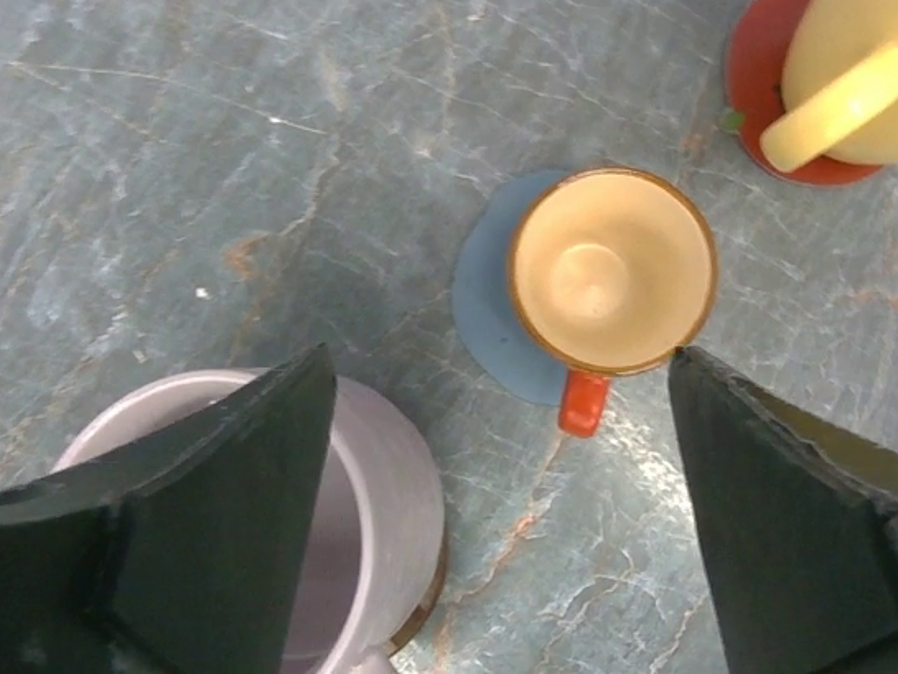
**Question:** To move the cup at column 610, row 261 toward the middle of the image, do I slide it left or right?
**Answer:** left

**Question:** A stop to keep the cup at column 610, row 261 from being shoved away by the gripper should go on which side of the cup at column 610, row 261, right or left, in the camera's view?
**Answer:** right

